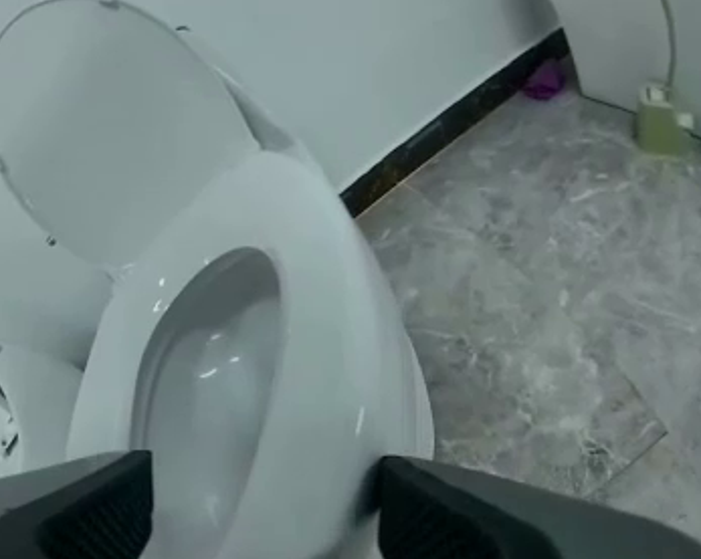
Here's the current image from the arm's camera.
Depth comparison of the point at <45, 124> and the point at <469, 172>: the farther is the point at <469, 172>.
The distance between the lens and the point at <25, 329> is 62.8 centimetres.
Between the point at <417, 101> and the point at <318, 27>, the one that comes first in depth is the point at <318, 27>.
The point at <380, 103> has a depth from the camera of 73.1 centimetres.
